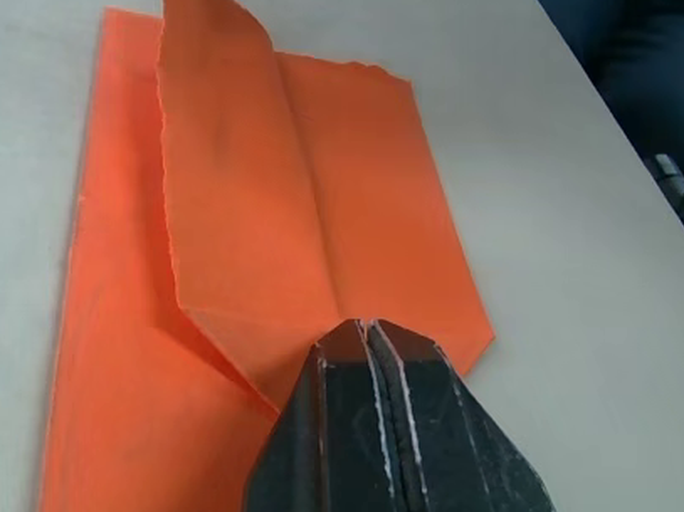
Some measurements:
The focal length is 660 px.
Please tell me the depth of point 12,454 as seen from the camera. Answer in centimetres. 7.8 centimetres
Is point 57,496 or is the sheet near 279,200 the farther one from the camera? the sheet near 279,200
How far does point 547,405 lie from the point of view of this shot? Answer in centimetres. 11.4 centimetres
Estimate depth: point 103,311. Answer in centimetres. 9.3 centimetres
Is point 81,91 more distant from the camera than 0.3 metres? no
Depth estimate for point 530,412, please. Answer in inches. 4.4 inches
